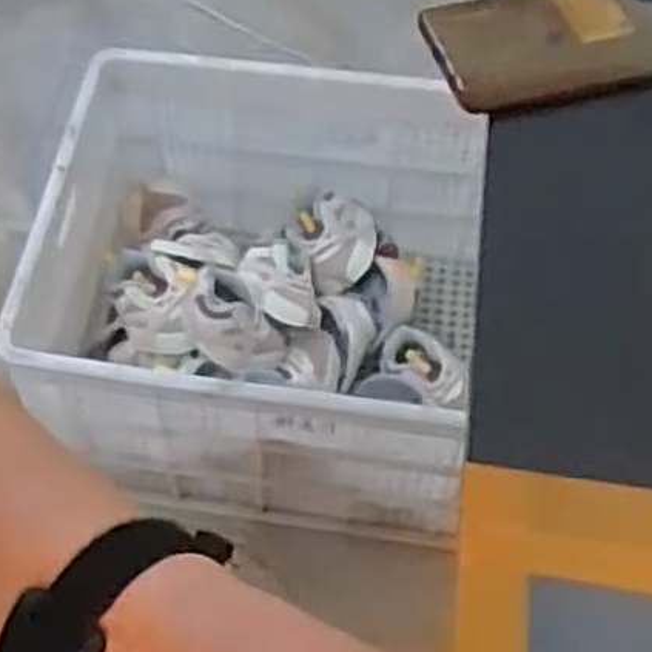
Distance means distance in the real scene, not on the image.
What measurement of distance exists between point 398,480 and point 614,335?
60.8 cm

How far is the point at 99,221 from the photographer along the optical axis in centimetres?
121.5

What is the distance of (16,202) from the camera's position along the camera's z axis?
1.225m

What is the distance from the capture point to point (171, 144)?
1294 millimetres

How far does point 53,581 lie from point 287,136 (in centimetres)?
97.8

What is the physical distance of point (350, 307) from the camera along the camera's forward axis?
1.270m

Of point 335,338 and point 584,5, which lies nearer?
point 584,5

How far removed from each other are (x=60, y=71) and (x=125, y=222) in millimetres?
469

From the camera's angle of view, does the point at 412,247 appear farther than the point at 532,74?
Yes

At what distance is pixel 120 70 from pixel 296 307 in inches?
13.04

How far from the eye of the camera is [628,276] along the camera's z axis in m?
0.504

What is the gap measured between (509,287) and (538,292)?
13 mm

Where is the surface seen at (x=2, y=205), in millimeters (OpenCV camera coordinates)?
(-372, -138, 1218)

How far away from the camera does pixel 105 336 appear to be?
124.9cm

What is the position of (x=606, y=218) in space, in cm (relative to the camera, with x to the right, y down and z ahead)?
(13.2, -5.1, 51.7)

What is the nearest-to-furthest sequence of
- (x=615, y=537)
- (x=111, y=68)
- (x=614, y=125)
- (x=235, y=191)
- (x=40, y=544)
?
(x=40, y=544) → (x=615, y=537) → (x=614, y=125) → (x=111, y=68) → (x=235, y=191)

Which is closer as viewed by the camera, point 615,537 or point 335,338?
point 615,537

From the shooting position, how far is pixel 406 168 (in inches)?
49.92

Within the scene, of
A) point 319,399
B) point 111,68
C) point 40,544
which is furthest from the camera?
point 111,68

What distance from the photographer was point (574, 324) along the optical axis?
0.494 metres

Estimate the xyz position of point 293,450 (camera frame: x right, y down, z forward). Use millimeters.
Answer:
(-33, 124, 1086)

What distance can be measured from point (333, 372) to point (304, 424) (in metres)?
0.204

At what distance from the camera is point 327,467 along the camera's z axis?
1087 mm
